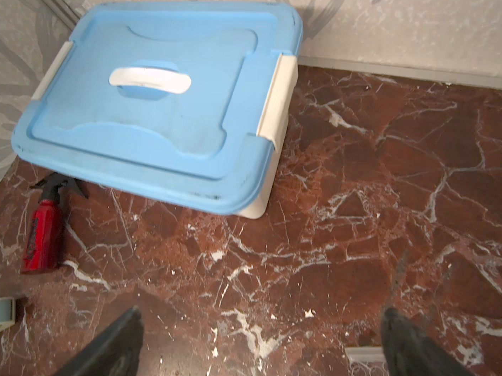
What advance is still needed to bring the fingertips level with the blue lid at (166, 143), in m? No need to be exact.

Roughly 0.18 meters ahead of the tips.

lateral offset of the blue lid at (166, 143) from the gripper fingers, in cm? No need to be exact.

Roughly 9 centimeters to the left for the blue lid at (166, 143).

